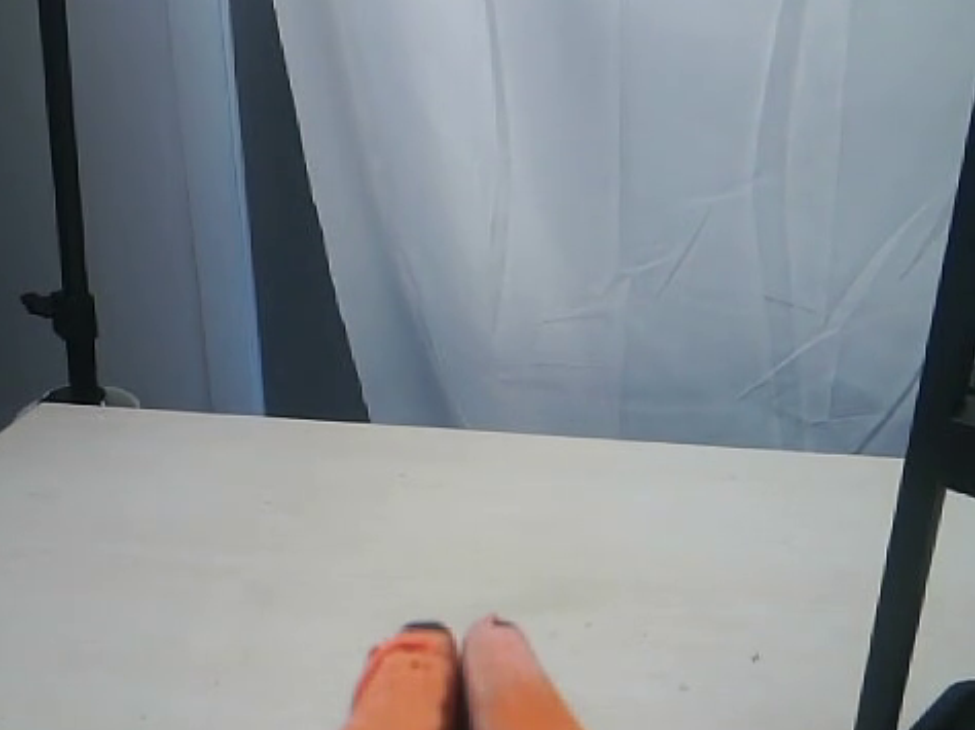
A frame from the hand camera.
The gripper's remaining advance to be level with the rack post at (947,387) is 189 millimeters.
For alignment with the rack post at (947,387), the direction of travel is right.
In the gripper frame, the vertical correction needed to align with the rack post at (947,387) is 25 millimeters down.
